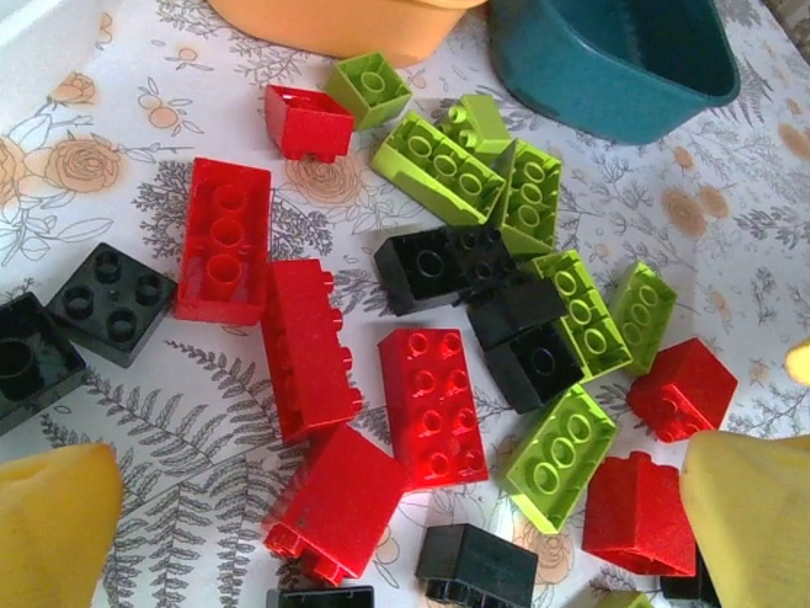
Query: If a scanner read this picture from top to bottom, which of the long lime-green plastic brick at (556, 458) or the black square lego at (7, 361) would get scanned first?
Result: the black square lego
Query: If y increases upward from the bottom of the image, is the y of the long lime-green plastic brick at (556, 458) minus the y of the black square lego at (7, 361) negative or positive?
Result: negative
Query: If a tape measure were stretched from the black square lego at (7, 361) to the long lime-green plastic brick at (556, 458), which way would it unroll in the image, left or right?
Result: right
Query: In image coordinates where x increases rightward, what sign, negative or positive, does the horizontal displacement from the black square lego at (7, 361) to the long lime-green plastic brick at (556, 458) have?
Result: positive
